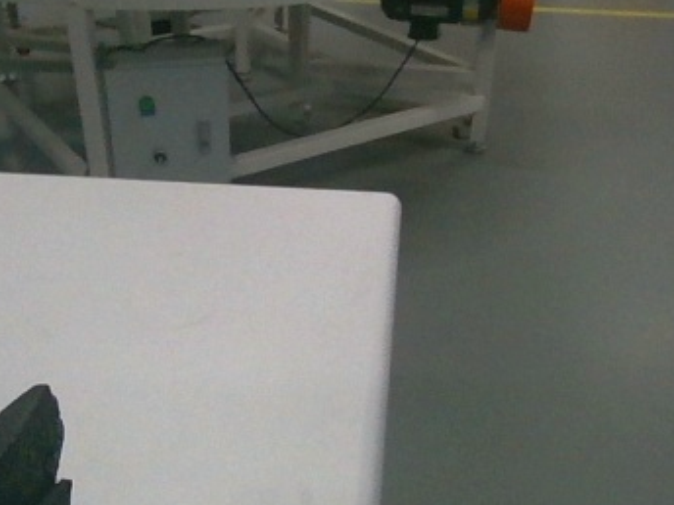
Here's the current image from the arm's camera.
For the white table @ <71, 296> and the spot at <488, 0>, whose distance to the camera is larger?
The spot at <488, 0>.
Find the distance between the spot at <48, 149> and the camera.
About 195.6 cm.
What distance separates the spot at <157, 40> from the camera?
About 169.0 cm.
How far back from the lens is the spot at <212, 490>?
About 35.9 cm.
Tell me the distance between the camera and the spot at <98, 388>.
About 41.4 cm.
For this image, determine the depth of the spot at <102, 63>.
About 158.2 cm.
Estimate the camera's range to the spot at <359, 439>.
About 38.7 cm.
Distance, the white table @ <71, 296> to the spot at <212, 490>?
About 17.9 cm.
